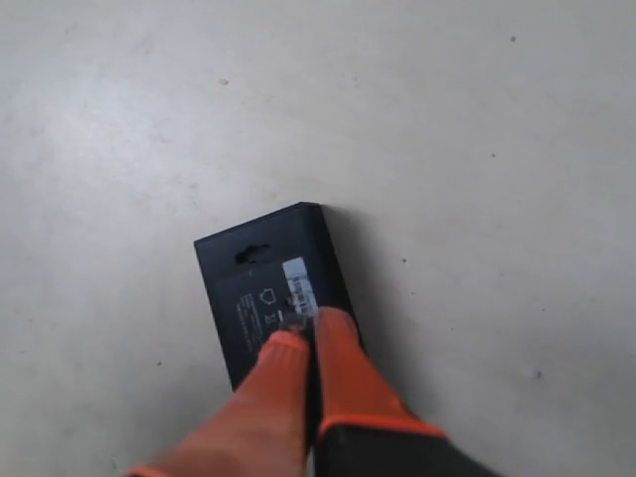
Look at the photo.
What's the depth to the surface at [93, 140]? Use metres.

0.255 metres

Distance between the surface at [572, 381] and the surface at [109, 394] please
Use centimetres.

21.0 centimetres

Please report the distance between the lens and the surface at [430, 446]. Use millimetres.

66 millimetres

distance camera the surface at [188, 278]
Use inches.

9.2 inches

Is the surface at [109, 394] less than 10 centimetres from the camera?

No

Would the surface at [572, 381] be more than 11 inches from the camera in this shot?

No

